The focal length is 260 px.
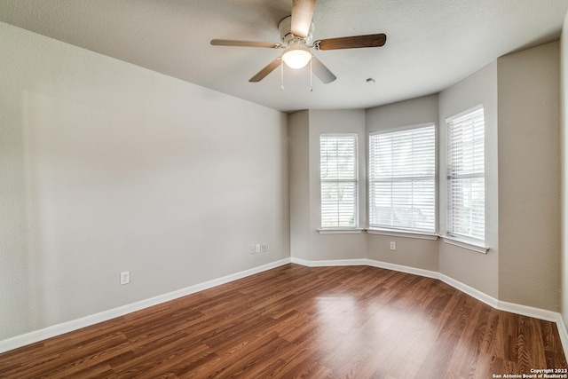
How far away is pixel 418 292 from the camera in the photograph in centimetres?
320

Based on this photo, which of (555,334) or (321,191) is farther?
(321,191)

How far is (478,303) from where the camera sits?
2.85 m

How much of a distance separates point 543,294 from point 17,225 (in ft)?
15.3

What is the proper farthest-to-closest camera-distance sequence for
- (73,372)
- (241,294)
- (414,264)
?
(414,264) → (241,294) → (73,372)

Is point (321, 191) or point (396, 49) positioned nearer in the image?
point (396, 49)

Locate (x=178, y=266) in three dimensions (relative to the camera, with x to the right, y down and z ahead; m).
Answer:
(-1.24, 0.91, 3.13)

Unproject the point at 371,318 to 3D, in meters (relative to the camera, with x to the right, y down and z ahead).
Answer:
(0.85, 1.25, 2.58)

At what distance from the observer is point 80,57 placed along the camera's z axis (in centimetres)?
244

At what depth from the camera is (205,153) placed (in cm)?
341

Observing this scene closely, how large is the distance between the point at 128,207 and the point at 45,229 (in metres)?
0.66

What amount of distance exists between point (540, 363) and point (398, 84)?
293 cm

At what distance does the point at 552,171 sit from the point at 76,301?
14.9ft

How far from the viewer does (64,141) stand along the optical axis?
2.37 metres

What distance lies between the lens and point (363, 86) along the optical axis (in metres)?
3.34

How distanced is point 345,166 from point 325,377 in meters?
3.17

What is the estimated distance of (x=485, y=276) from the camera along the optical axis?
2.88 m

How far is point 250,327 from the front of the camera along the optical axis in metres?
2.46

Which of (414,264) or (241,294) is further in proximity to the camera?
(414,264)

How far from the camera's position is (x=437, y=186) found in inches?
144

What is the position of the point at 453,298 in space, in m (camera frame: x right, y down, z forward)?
(1.92, 1.24, 3.01)

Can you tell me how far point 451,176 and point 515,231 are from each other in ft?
3.28

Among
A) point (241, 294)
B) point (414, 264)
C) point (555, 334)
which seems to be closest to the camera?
point (555, 334)
